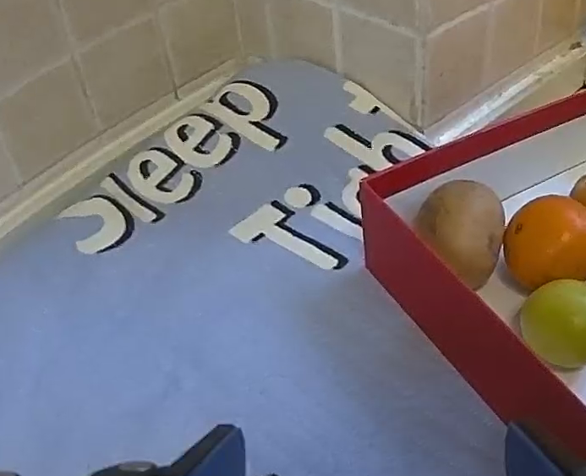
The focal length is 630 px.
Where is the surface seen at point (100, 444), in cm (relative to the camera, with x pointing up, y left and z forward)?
(-11.0, 10.8, 32.2)

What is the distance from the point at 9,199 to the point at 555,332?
14.90 inches

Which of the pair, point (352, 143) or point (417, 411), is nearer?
point (417, 411)

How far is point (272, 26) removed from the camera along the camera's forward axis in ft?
1.60

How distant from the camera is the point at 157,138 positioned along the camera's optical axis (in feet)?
1.51

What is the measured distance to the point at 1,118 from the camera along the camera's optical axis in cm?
40.6

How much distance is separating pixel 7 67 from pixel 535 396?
0.38 meters

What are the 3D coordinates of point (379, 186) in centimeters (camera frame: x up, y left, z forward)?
(2.9, -4.9, 35.5)

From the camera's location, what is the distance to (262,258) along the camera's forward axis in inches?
15.90

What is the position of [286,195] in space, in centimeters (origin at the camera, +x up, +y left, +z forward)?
(2.9, 0.5, 43.6)

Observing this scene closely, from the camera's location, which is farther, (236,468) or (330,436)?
(330,436)

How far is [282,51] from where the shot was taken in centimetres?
49.8

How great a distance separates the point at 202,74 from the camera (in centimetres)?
51.9

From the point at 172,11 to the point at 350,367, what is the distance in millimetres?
307

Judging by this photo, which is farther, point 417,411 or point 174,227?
point 174,227

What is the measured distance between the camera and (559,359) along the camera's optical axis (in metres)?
0.30

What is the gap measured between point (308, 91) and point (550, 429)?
295 millimetres

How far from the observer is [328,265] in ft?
1.29

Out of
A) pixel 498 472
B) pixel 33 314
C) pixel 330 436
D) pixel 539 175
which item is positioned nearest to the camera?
pixel 498 472

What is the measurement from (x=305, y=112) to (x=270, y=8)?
101 millimetres

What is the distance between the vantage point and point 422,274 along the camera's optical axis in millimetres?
321

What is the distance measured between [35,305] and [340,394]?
20.9cm

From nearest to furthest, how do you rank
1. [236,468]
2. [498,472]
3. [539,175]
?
1. [236,468]
2. [498,472]
3. [539,175]
